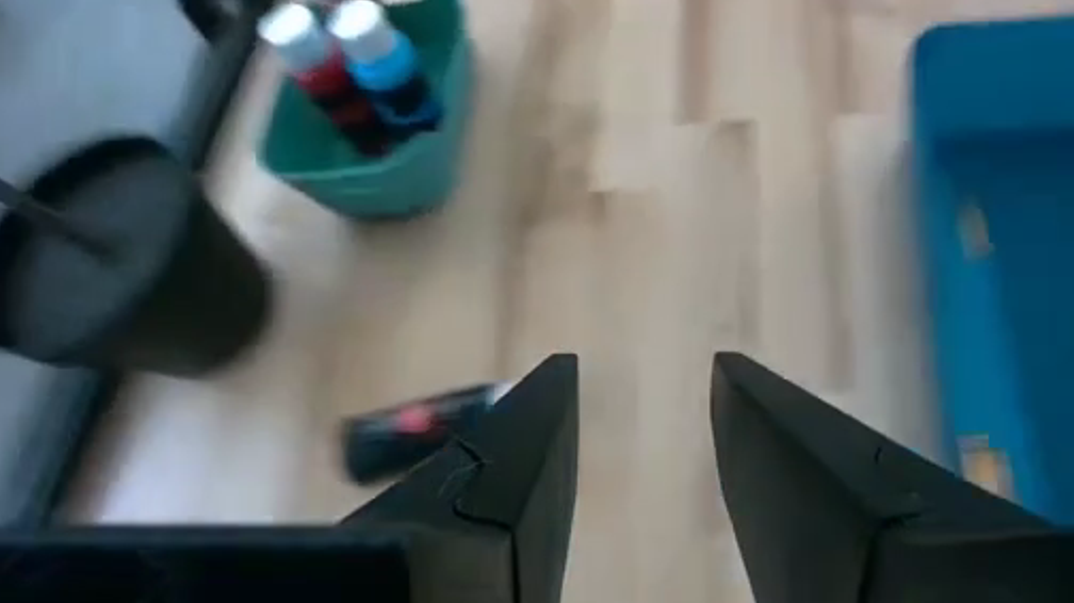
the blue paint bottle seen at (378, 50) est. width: 3.4 cm.
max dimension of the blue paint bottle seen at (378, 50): 7.9 cm.
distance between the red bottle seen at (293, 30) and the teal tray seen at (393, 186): 9.3 cm.
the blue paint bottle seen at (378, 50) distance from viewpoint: 35.3 cm.
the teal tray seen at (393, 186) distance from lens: 37.6 cm.
